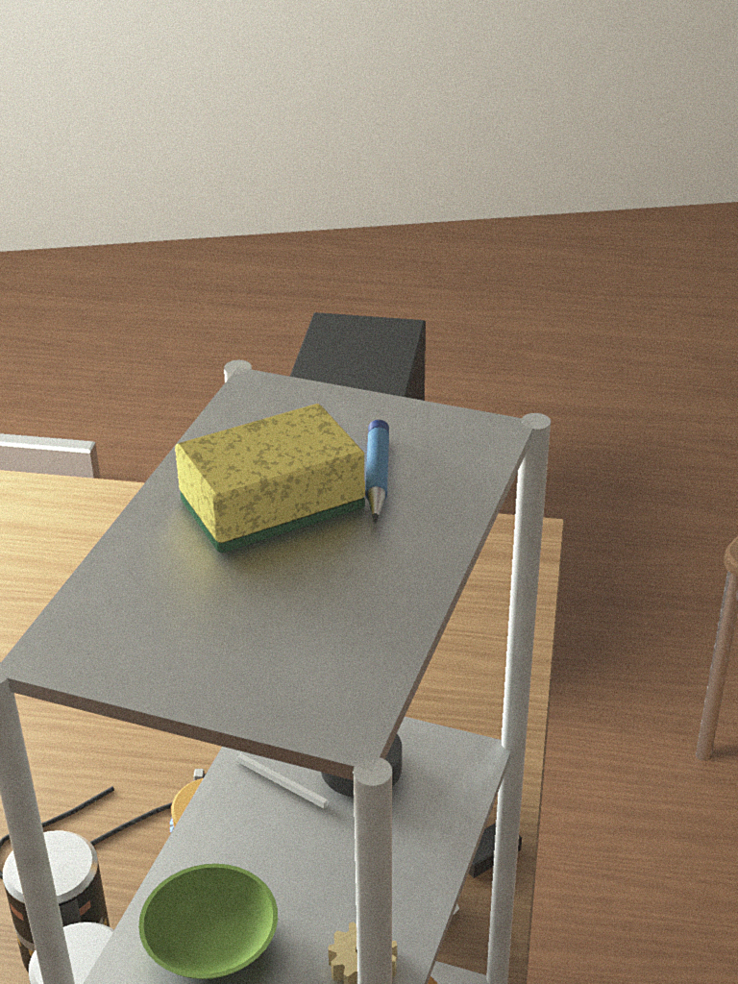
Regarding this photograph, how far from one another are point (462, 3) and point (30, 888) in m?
3.642

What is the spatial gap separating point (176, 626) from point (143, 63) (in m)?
3.563

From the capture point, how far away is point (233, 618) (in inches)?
28.71

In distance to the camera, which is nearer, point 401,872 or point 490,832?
point 401,872

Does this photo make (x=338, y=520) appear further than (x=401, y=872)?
No

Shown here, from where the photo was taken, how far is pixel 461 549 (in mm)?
772

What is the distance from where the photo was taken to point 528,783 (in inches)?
53.86

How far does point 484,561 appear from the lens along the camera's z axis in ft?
5.355

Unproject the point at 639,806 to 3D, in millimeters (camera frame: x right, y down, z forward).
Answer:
(471, 548, 2567)

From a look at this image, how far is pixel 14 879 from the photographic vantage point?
1.146 meters

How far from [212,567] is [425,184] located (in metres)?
3.716

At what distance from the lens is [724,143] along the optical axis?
173.14 inches

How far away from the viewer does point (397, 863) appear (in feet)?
3.097

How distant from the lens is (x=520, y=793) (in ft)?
3.447

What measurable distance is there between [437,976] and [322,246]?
3.308 metres

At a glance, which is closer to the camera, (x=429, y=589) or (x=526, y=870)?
(x=429, y=589)

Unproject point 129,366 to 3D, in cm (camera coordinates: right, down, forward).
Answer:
(-61.3, -32.1, 376.8)

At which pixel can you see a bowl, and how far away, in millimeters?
(208, 921), 904 millimeters
